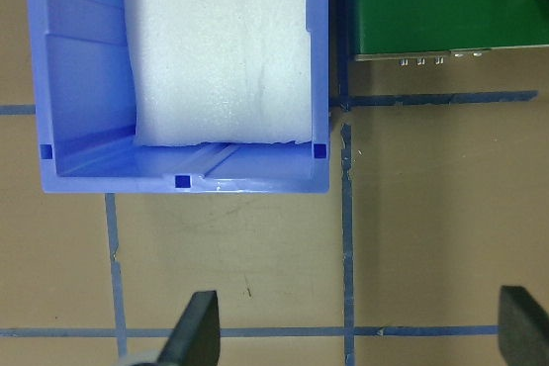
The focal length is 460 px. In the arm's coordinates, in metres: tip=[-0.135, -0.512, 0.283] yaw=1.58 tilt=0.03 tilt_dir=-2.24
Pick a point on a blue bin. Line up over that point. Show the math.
Blue bin: pixel (82, 71)
Where the gripper would land: (340, 164)
Offset right in the picture ≈ -0.197 m
Offset up in the picture ≈ 0.093 m
Picture right, in the arm's axes = (cos(yaw), sin(yaw)) = (cos(1.58), sin(1.58)) = (-0.009, 1.000)
Picture up, in the arm's axes = (-sin(yaw), cos(yaw)) = (-1.000, -0.009)
Move = offset right × picture right + offset up × picture up = -0.197 × (-0.009, 1.000) + 0.093 × (-1.000, -0.009) = (-0.091, -0.198) m
Target = tip + move = (-0.135, -0.512) + (-0.091, -0.198) = (-0.226, -0.710) m
Distance to move = √((-0.091)² + (-0.198)²) = 0.218 m
Lined up already (within 0.02 m)? 0.218 ≥ 0.02, so no
